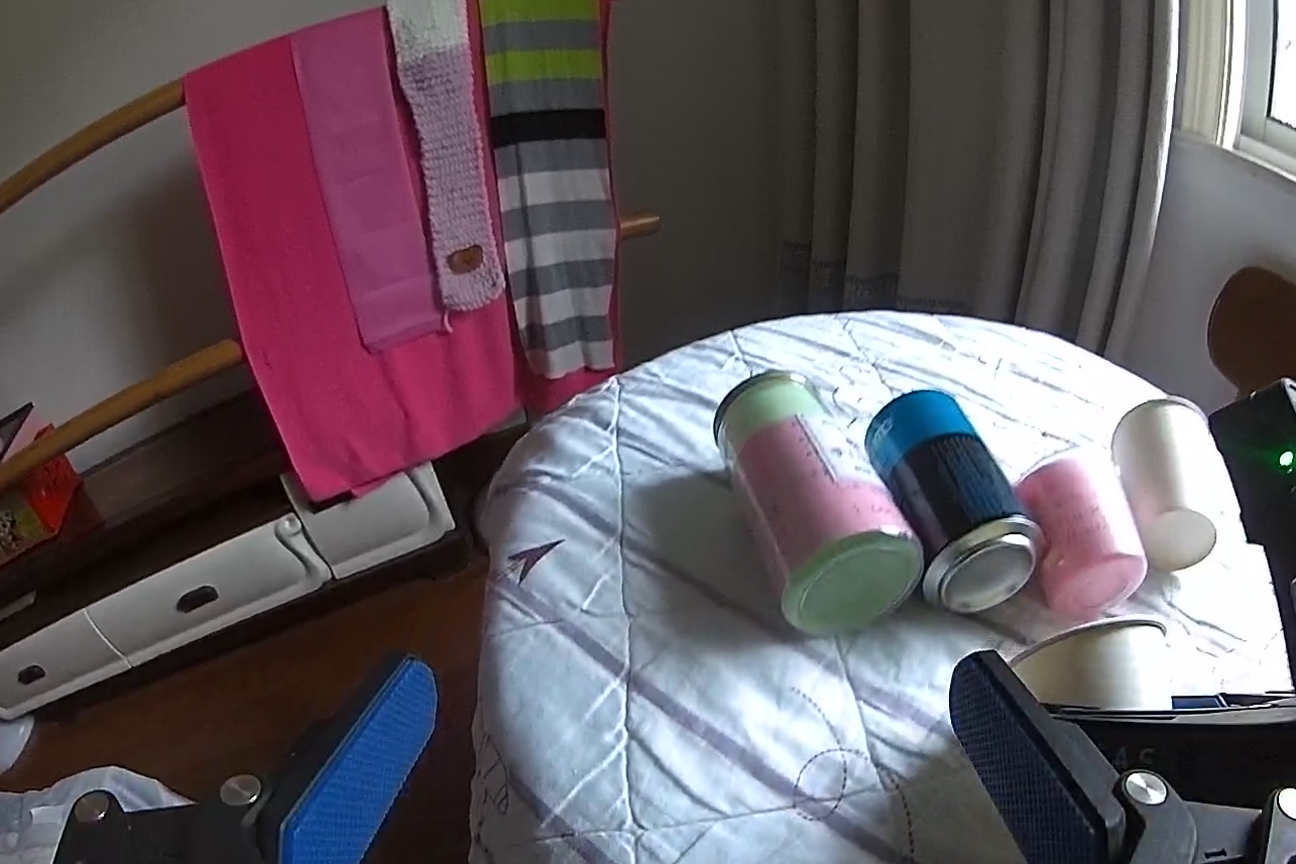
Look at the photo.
(1) A sideways reach starts at the blue-and-black can near (940, 471) and ends at the white paper cup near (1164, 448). Which image direction is that, left or right?
Solution: Right.
(2) Which direction, right or left as seen in the image, should the white paper cup be nudged to get it farther from the blue-and-black can near (940, 471)?
Solution: Right.
